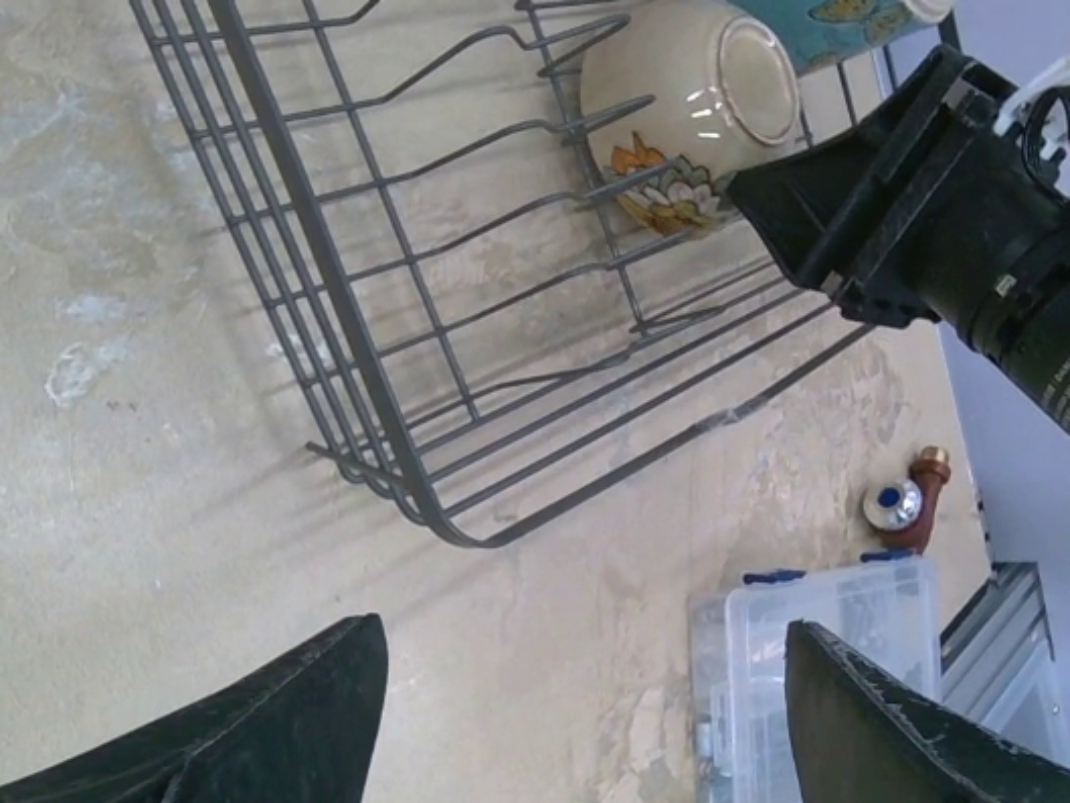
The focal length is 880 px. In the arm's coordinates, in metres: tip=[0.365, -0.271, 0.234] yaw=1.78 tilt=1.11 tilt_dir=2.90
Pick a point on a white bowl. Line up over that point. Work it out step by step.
White bowl: pixel (694, 55)
Going straight down, the gripper lands at: (195, 599)
Offset right in the picture: about 0.161 m
Offset up in the picture: about 0.231 m
Picture right, in the arm's axes = (cos(yaw), sin(yaw)) = (cos(1.78), sin(1.78)) = (-0.208, 0.978)
Picture up, in the arm's axes = (-sin(yaw), cos(yaw)) = (-0.978, -0.208)
Move = offset right * picture right + offset up * picture up = 0.161 * (-0.208, 0.978) + 0.231 * (-0.978, -0.208) = (-0.259, 0.109) m
New position = tip + move = (0.365, -0.271) + (-0.259, 0.109) = (0.106, -0.162) m
Distance to move = sqrt((-0.259)^2 + 0.109^2) = 0.281 m
Lined up before the move (within 0.02 m)? 0.281 >= 0.02, so no
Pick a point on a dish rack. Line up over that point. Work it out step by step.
Dish rack: pixel (522, 342)
Going straight down, the gripper lands at: (195, 599)
Offset right in the picture: about 0.138 m
Offset up in the picture: about 0.118 m
Picture right, in the arm's axes = (cos(yaw), sin(yaw)) = (cos(1.78), sin(1.78)) = (-0.208, 0.978)
Picture up, in the arm's axes = (-sin(yaw), cos(yaw)) = (-0.978, -0.208)
Move = offset right * picture right + offset up * picture up = 0.138 * (-0.208, 0.978) + 0.118 * (-0.978, -0.208) = (-0.144, 0.110) m
New position = tip + move = (0.365, -0.271) + (-0.144, 0.110) = (0.221, -0.161) m
Distance to move = sqrt((-0.144)^2 + 0.110^2) = 0.181 m
Lined up before the move (within 0.02 m)? 0.181 >= 0.02, so no
